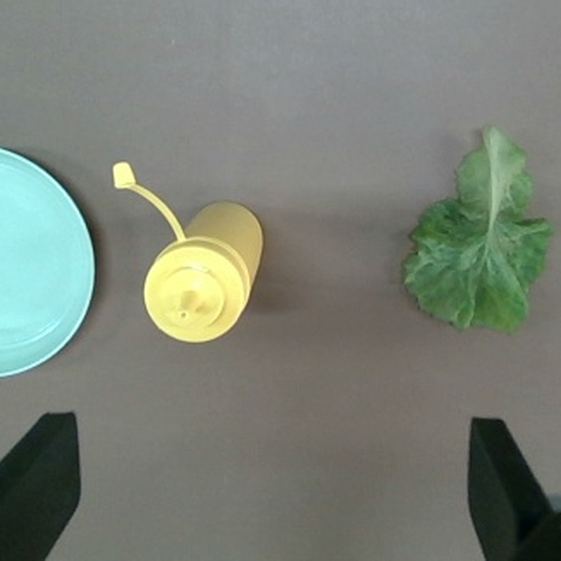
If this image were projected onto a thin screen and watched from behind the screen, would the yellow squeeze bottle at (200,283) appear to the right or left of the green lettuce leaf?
right
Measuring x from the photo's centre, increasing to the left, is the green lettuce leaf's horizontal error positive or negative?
negative
